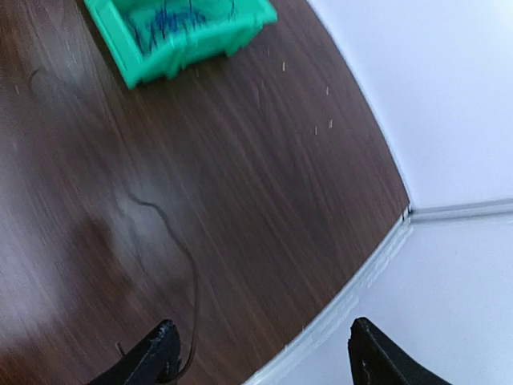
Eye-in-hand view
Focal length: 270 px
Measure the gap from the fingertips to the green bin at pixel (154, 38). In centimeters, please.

32.9

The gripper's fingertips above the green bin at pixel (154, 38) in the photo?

no

